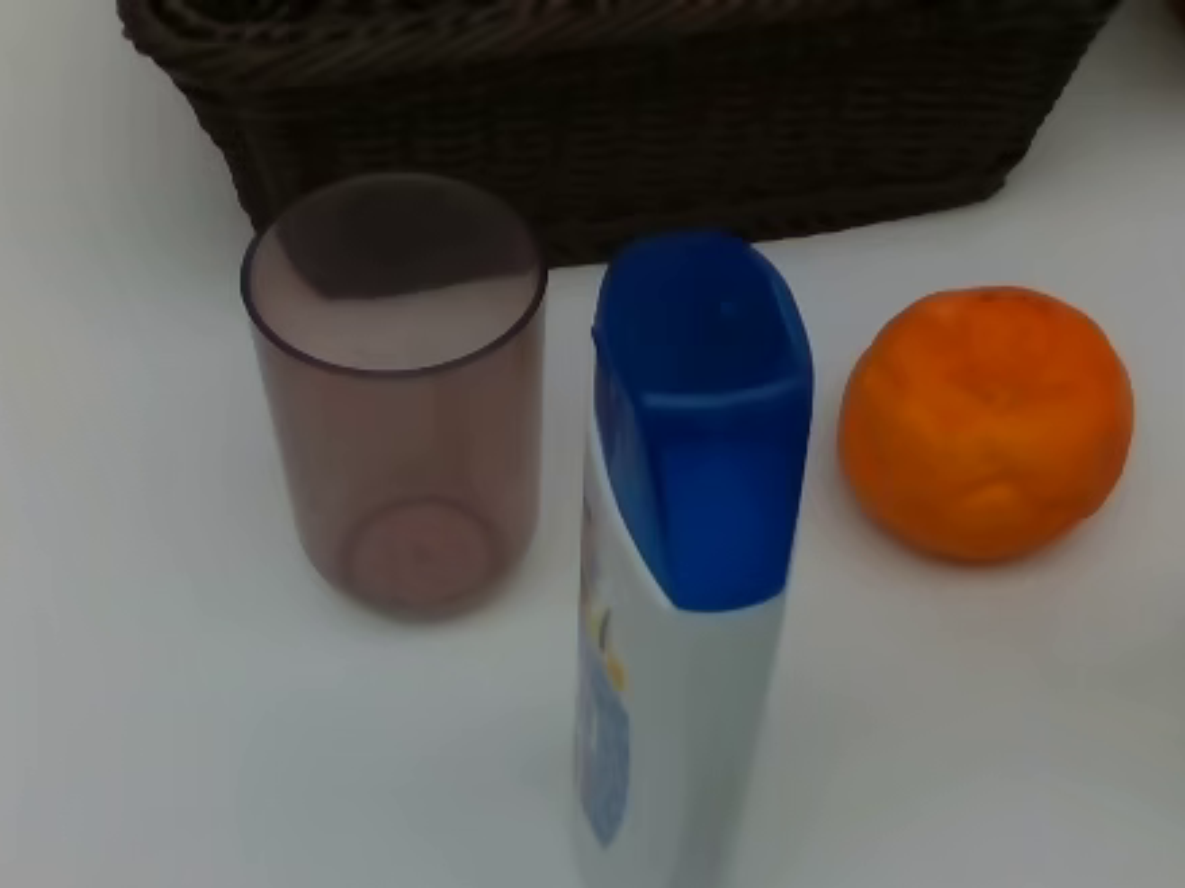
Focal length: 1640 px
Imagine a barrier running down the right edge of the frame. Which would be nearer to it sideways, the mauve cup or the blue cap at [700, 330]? The blue cap.
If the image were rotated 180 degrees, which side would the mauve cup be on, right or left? Right.
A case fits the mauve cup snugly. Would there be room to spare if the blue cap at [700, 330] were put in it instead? Yes.
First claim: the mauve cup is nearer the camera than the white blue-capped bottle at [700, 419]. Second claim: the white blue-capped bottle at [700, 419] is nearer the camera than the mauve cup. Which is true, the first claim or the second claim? The second claim.
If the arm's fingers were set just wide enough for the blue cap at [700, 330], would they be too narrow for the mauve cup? Yes.
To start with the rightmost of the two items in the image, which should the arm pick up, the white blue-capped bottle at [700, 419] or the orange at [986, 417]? The orange.
